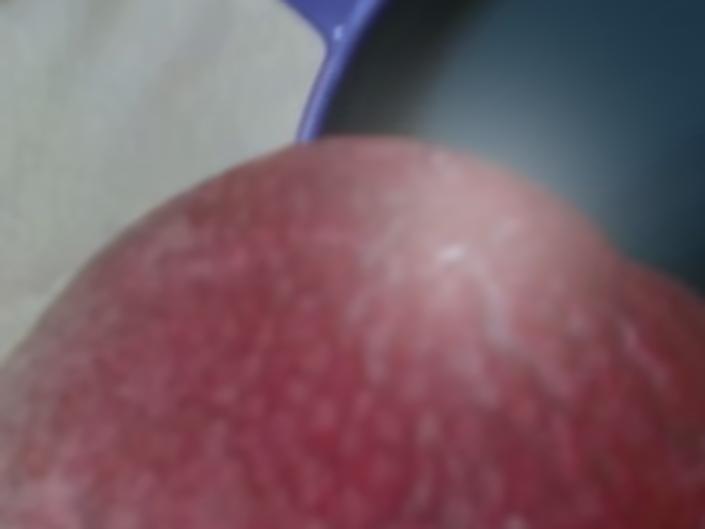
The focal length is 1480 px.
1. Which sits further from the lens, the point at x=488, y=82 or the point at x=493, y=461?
The point at x=488, y=82.
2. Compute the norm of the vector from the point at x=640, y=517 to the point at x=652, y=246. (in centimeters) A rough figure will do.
Approx. 20 centimeters.
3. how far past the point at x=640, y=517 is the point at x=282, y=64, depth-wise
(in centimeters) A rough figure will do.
Approx. 20 centimeters.
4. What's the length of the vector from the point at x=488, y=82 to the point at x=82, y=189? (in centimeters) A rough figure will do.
Approx. 8 centimeters.
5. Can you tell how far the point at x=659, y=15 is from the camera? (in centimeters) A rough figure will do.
Approx. 27 centimeters.
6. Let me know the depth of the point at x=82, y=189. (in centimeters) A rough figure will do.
Approx. 29 centimeters.
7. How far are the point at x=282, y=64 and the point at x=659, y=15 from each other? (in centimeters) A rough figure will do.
Approx. 7 centimeters.
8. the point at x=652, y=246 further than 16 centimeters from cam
Yes.
